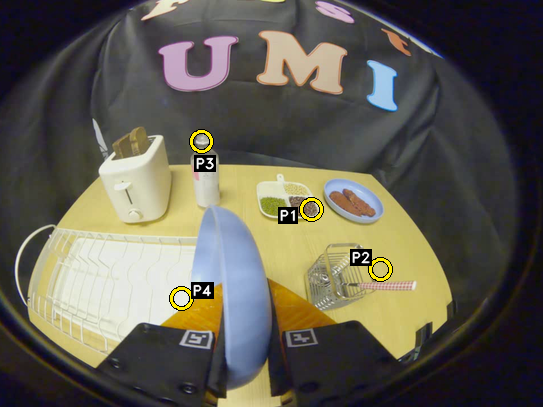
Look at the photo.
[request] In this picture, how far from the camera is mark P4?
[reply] Mark P4 is at a depth of 23.2 cm.
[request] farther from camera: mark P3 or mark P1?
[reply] Seen from the camera, of mark P3 and mark P1 the further one is mark P1.
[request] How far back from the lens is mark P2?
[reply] The image puts mark P2 at a depth of 35.5 cm.
